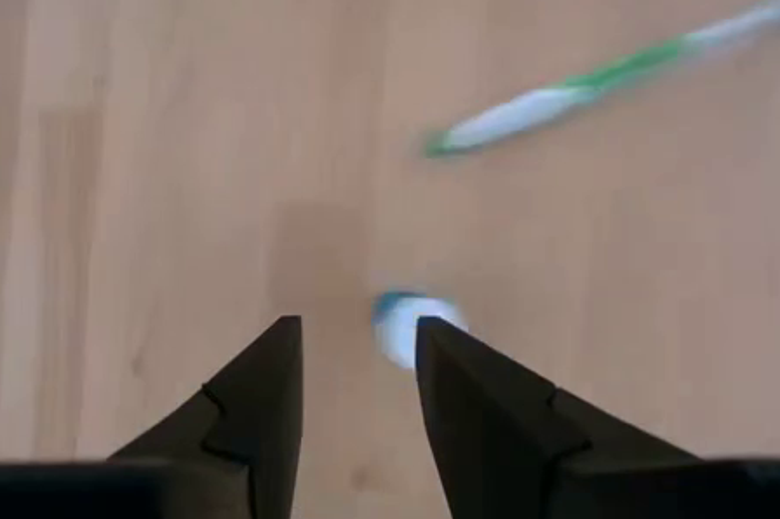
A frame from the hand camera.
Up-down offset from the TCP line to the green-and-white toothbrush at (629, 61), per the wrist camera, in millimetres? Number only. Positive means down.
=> -45
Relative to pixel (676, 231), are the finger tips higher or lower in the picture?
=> lower
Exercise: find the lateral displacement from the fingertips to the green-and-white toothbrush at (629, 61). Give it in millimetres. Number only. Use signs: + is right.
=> 125
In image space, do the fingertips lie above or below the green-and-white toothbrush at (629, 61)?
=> below
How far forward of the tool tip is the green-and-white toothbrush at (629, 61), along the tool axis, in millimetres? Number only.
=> 157
